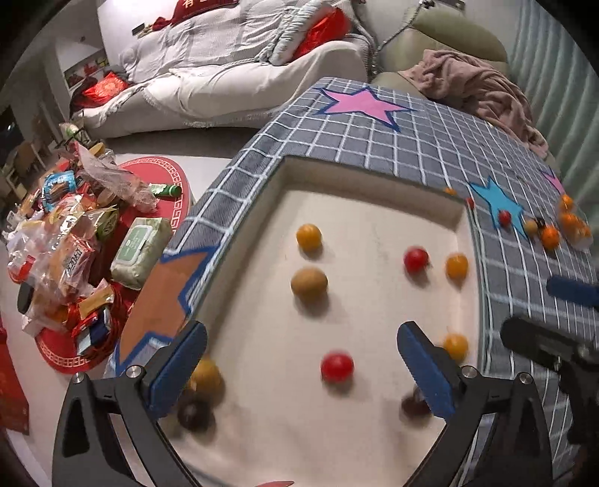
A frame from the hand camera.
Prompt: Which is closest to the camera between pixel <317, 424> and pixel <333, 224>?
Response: Pixel <317, 424> is closest.

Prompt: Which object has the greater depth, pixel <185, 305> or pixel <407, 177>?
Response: That would be pixel <407, 177>.

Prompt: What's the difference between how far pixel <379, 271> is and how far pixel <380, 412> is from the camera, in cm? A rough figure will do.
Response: By about 6 cm.

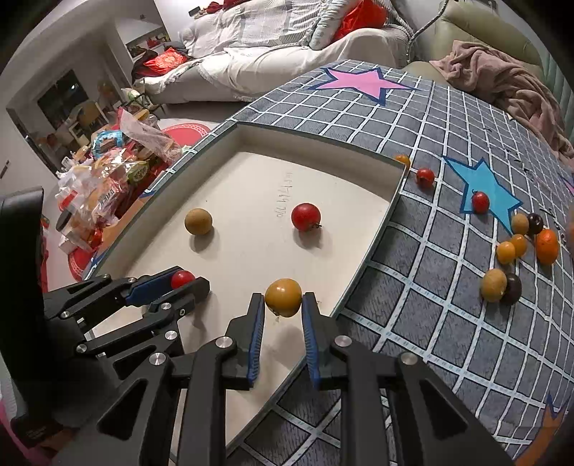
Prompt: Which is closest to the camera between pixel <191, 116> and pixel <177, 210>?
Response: Pixel <177, 210> is closest.

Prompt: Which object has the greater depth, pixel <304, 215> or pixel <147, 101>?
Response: That would be pixel <147, 101>.

